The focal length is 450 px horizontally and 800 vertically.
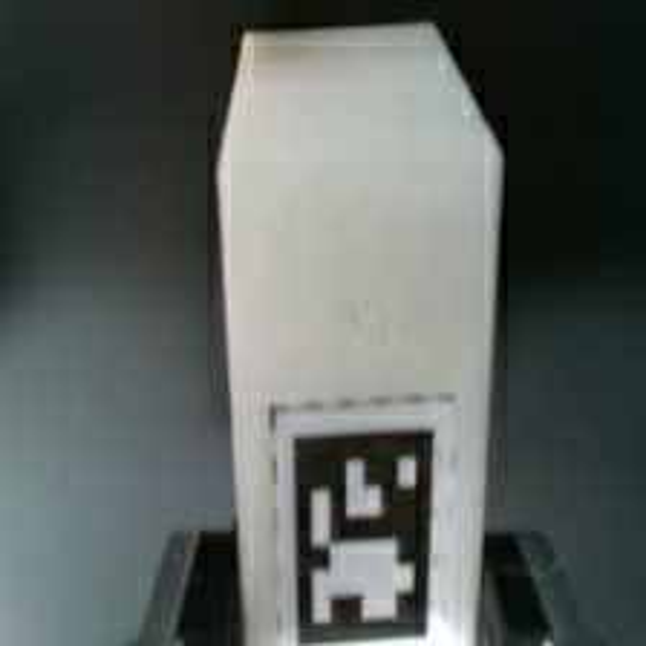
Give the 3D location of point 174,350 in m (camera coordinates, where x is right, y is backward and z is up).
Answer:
(-0.034, -0.101, -0.004)

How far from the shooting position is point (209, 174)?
0.309 feet

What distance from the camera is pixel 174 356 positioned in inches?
3.99

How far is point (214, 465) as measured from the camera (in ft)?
0.348

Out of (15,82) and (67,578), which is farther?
(67,578)

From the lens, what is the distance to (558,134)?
0.093 metres

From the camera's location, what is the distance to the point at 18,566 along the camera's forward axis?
110 millimetres

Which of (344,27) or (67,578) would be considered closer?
(344,27)

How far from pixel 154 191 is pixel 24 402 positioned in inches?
1.65

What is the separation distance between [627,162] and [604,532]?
50 mm

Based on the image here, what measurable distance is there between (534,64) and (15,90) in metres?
0.103

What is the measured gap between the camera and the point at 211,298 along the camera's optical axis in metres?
0.099

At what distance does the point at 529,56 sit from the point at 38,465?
11.8 centimetres

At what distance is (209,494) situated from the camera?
0.353 feet

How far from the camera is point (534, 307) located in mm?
100

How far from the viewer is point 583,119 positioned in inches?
3.65

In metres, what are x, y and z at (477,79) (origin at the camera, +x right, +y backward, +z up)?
(0.030, -0.091, 0.027)

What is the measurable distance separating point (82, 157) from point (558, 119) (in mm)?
97

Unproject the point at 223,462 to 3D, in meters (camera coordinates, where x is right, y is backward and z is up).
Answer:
(-0.024, -0.106, -0.019)
